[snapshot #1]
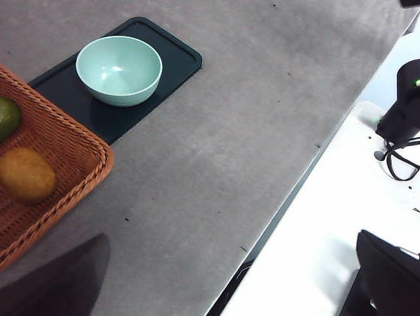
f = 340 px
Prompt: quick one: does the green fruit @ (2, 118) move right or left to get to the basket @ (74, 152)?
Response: Right

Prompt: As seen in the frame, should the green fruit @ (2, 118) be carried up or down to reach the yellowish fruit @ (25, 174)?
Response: Down

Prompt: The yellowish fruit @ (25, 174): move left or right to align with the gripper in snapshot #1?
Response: Right

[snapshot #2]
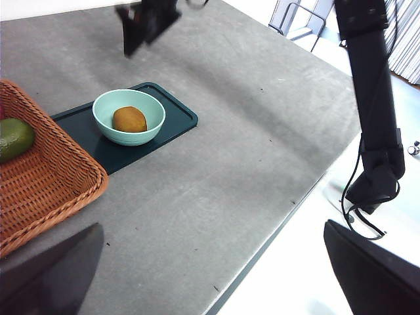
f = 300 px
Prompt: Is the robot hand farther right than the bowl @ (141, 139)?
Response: Yes

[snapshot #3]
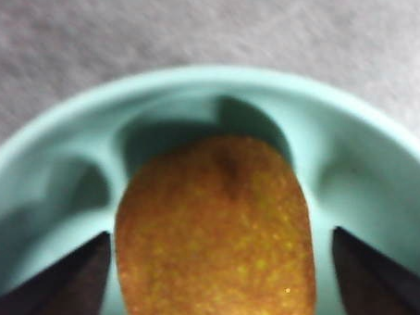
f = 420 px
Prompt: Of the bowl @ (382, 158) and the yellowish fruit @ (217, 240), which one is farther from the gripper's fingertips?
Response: The bowl

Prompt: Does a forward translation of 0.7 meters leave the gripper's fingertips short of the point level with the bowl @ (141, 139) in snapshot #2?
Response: No

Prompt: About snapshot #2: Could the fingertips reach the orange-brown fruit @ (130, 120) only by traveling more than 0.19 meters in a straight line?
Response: Yes

